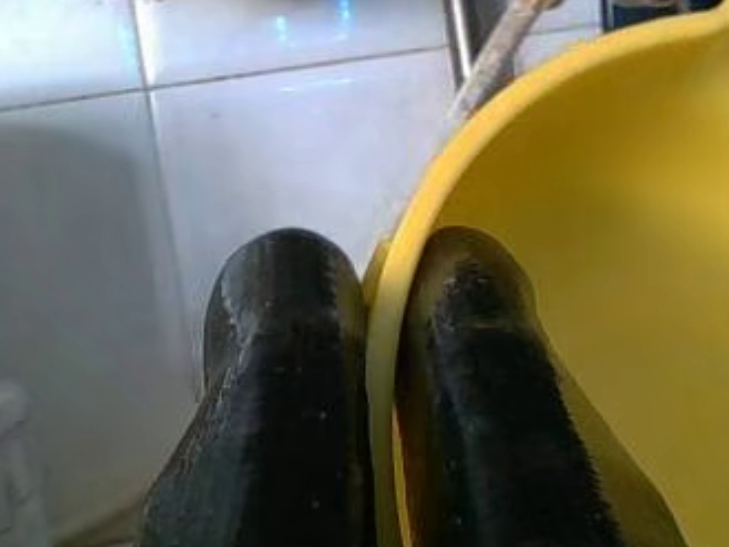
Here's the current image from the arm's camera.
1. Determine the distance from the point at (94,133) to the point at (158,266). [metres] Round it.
The distance from the point at (94,133) to the point at (158,266) is 0.08 metres.
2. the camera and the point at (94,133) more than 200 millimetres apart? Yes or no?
Yes
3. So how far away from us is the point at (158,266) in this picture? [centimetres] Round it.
Relative to the camera, the point at (158,266) sits at a depth of 46 centimetres.
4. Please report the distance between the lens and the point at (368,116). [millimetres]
Looking through the camera, the point at (368,116) is about 465 millimetres away.
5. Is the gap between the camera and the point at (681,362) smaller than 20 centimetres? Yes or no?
Yes
